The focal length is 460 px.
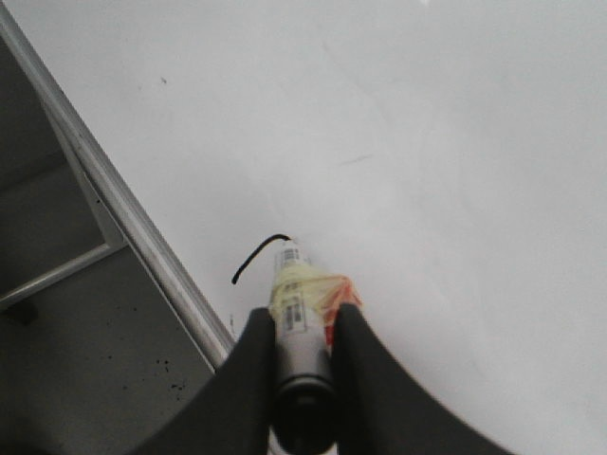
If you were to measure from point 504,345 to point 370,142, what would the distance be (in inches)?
3.71

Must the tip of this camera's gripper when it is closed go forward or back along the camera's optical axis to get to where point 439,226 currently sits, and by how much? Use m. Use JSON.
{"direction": "forward", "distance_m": 0.065}

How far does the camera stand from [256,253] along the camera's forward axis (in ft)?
0.781

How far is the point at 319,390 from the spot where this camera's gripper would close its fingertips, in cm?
2.5

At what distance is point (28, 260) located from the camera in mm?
1130

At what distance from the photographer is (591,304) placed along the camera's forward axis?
156 mm

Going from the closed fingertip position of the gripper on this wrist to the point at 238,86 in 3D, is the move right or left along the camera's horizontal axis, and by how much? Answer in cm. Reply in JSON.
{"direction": "left", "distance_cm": 3.5}

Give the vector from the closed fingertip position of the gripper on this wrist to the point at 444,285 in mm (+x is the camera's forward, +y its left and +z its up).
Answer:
(67, -54, 5)

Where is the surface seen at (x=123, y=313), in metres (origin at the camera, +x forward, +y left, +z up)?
(1.127, 0.443, -0.231)

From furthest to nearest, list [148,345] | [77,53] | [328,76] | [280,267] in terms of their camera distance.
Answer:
[148,345] → [77,53] → [328,76] → [280,267]

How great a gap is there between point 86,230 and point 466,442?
1.255 m

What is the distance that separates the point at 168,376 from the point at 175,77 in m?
0.961

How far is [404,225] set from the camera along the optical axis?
0.627 ft

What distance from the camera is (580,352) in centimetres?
16.0

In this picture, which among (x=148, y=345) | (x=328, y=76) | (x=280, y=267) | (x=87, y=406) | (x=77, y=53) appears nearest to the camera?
(x=280, y=267)

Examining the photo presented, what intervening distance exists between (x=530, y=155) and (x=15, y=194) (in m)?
1.325

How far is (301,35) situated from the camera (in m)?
0.208

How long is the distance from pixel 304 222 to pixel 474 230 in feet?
0.255

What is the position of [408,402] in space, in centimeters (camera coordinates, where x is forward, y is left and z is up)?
(7.3, -1.6, -2.9)

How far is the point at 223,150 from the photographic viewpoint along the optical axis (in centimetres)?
24.2

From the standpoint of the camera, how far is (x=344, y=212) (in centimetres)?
20.6

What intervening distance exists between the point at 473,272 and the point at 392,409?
0.118 metres

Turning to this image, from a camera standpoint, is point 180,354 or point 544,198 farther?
point 180,354

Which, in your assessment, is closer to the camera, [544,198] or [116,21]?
[544,198]

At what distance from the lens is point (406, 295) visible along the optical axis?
19.4 cm

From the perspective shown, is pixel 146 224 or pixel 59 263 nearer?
pixel 146 224

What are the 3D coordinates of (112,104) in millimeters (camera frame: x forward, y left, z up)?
(289, 121, 70)
